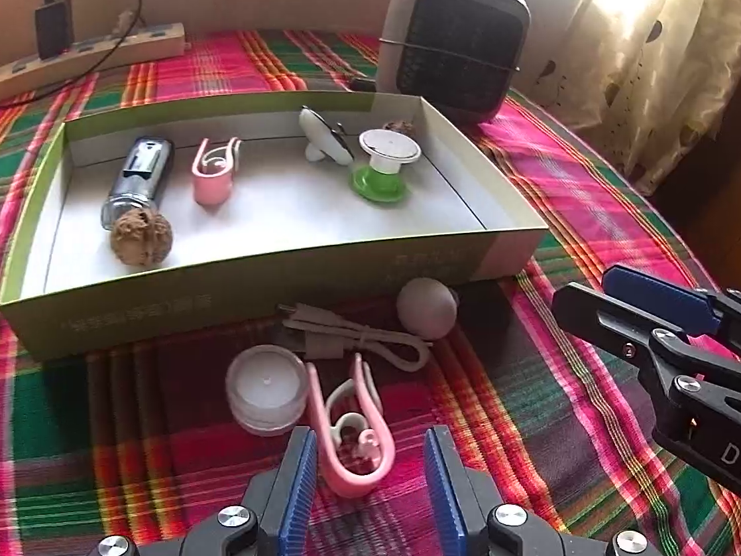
How wide must the gripper open to fit around the pale ball (centimeters)? 2.6 cm
Out of the walnut and the green-based stand, which is closer in? The walnut
checking depth order, the lighter or the shallow box nearer the camera? The shallow box
Looking at this photo, what's the depth of the pale ball (centimeters)? 16.0 cm
